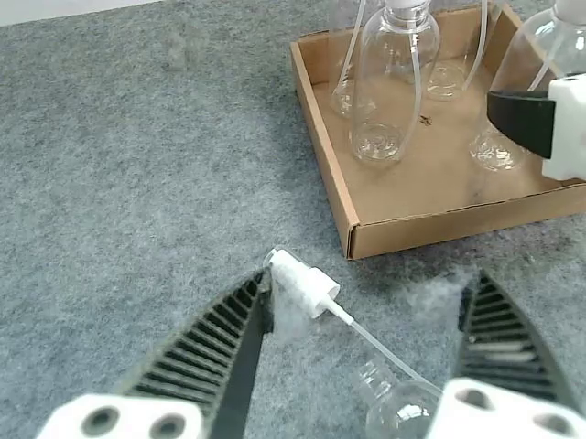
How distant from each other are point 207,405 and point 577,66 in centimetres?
21.1

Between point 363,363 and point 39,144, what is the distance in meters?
0.268

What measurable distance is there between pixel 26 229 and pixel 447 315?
26.0 centimetres

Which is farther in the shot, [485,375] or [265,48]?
[265,48]

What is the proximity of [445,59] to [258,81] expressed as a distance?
0.466 feet

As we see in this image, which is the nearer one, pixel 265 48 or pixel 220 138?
pixel 220 138

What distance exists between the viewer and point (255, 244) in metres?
0.249

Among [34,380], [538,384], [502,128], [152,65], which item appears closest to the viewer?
[538,384]

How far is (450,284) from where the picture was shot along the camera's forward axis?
0.754ft

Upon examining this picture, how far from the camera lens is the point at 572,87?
0.145m

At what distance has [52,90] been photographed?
12.95 inches

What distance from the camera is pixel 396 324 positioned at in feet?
0.724

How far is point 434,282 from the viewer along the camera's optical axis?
23.1cm

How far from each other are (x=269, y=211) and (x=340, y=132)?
3.07 inches

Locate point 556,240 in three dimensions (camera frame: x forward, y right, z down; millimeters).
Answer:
(239, 152, 13)

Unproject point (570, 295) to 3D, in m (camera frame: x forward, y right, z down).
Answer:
(0.223, 0.150, 0.041)

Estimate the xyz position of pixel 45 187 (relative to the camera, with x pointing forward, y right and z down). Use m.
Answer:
(0.280, -0.167, -0.021)

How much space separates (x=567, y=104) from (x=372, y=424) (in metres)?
0.159

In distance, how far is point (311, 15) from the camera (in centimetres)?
35.7

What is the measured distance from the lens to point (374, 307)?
8.90 inches

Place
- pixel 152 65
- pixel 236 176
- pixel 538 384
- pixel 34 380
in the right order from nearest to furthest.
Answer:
pixel 538 384 → pixel 34 380 → pixel 236 176 → pixel 152 65

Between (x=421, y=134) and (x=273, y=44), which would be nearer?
(x=421, y=134)

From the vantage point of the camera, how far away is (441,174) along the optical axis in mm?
265
